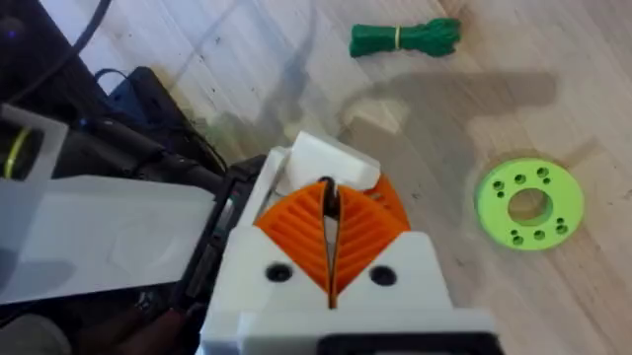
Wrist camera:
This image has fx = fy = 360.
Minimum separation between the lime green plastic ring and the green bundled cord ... 11 cm
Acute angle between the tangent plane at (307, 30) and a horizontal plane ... 0°
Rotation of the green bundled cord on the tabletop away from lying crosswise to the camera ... 0°
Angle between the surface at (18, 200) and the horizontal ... 59°
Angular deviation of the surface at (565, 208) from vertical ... 88°
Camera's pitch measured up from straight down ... 21°
